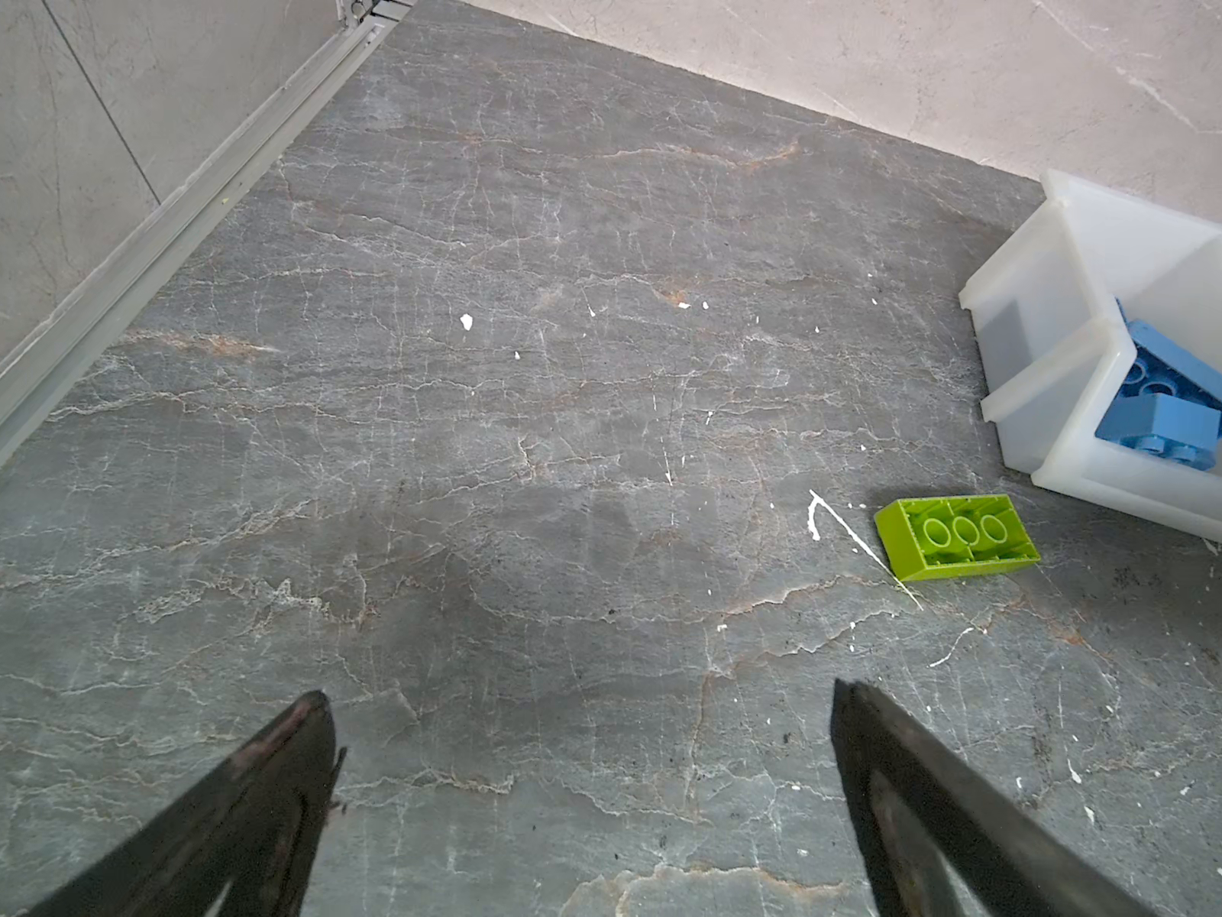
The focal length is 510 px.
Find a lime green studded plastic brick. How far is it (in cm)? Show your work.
Location: (945, 536)
Endpoints: (883, 542), (1023, 530)
Span in the image = sqrt((1023 - 883)^2 + (542 - 530)^2) = 141 px
Physical span: about 7.1 cm
Distance = focal length * physical span / span in the image = 510 * 7.1 / 141 = 25.7 cm
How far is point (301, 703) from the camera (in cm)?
9.3
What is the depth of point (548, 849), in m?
0.18
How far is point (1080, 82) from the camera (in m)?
0.44
